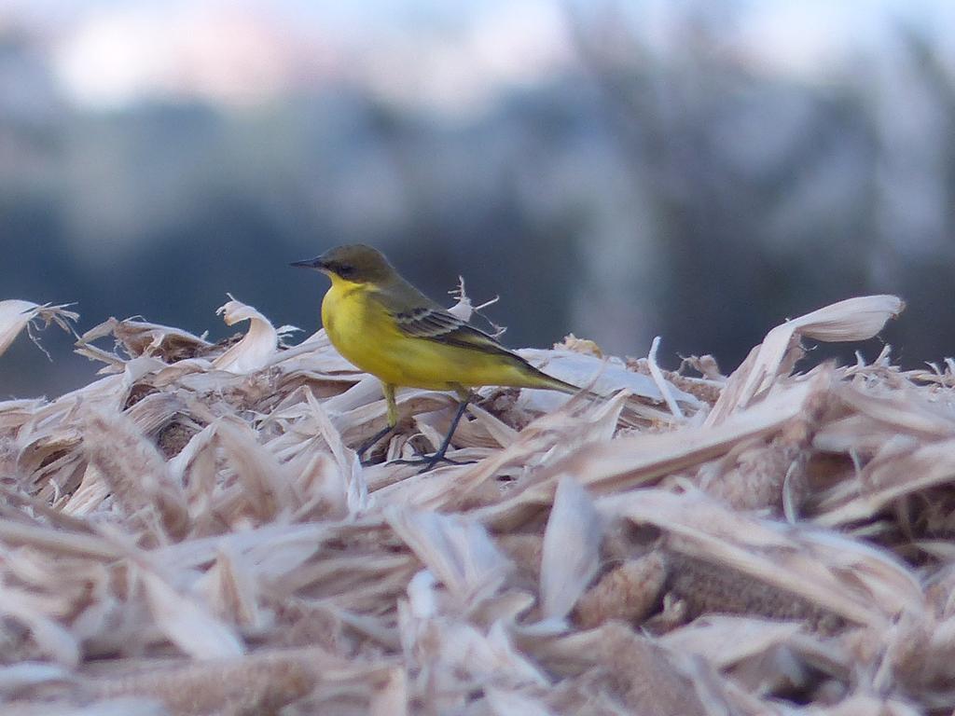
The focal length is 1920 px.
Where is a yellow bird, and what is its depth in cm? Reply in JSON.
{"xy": [411, 336], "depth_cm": 80.9}
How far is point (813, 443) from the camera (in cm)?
47.8
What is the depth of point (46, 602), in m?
0.450
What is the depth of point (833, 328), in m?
0.557
